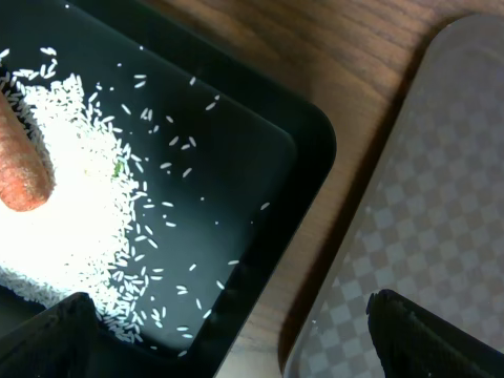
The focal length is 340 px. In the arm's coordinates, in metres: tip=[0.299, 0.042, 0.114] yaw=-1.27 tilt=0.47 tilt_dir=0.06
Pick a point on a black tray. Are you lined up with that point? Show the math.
Black tray: pixel (264, 156)
Going straight down, the gripper lands at: (206, 241)
Error right in the picture ≈ 0.036 m
Error up in the picture ≈ 0.054 m
Picture right, in the arm's axes = (cos(yaw), sin(yaw)) = (cos(-1.27), sin(-1.27)) = (0.296, -0.955)
Picture up, in the arm's axes = (-sin(yaw), cos(yaw)) = (0.955, 0.296)
Move = error right * picture right + error up * picture up = 0.036 * (0.296, -0.955) + 0.054 * (0.955, 0.296) = (0.062, -0.018) m
Goal = tip + move = (0.299, 0.042) + (0.062, -0.018) = (0.361, 0.024) m
Distance to move = sqrt(0.062^2 + (-0.018)^2) = 0.065 m
Lined up (within 0.02 m)? 0.065 >= 0.02, so no
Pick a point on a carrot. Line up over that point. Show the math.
Carrot: pixel (16, 172)
Going straight down, the gripper lands at: (206, 241)
Error right in the picture ≈ -0.101 m
Error up in the picture ≈ 0.041 m
Picture right, in the arm's axes = (cos(yaw), sin(yaw)) = (cos(-1.27), sin(-1.27)) = (0.296, -0.955)
Picture up, in the arm's axes = (-sin(yaw), cos(yaw)) = (0.955, 0.296)
Move = error right * picture right + error up * picture up = -0.101 * (0.296, -0.955) + 0.041 * (0.955, 0.296) = (0.009, 0.109) m
Goal = tip + move = (0.299, 0.042) + (0.009, 0.109) = (0.308, 0.151) m
Distance to move = sqrt(0.009^2 + 0.109^2) = 0.109 m
Lined up before the move (within 0.02 m)? 0.109 >= 0.02, so no
